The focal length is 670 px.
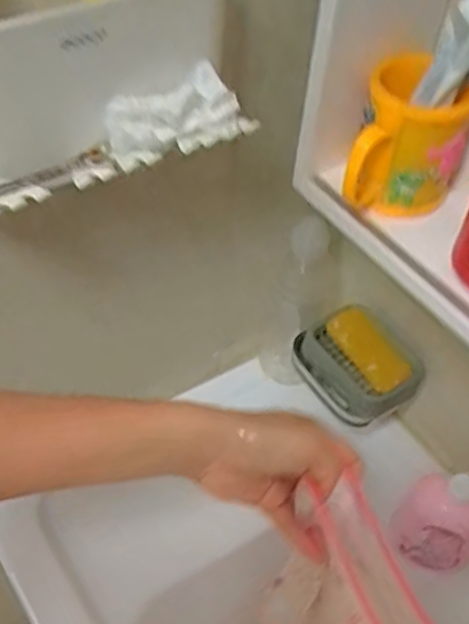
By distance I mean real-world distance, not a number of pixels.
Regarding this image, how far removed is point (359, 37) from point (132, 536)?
50.7 centimetres

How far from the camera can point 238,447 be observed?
43.3 centimetres

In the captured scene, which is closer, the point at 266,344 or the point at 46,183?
the point at 46,183

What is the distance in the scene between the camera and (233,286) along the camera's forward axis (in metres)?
0.765

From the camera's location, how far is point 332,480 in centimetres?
46.4

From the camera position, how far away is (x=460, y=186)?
0.593 metres

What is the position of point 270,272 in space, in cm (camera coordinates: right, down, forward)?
(4.1, -4.2, 78.5)

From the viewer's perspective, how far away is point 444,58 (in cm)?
53.1

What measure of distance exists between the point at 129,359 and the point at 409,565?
38.4 cm

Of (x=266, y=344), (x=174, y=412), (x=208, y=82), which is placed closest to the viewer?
(x=174, y=412)

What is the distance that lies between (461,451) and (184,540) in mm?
323

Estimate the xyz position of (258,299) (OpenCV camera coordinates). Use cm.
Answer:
(2.8, -1.1, 80.6)

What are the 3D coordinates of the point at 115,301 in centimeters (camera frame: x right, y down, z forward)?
(-11.5, -0.8, 65.2)

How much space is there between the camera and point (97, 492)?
0.674 meters

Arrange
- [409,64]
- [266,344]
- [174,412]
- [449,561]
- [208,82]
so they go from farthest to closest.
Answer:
[266,344] → [449,561] → [409,64] → [208,82] → [174,412]

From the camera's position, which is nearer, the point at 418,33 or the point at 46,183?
the point at 46,183

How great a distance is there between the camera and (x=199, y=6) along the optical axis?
47.7 centimetres

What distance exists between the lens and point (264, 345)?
877 millimetres

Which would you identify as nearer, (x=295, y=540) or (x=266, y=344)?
(x=295, y=540)

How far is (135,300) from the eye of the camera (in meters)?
0.670

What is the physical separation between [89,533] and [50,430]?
12.45 inches

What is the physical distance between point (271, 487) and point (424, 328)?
0.346 m
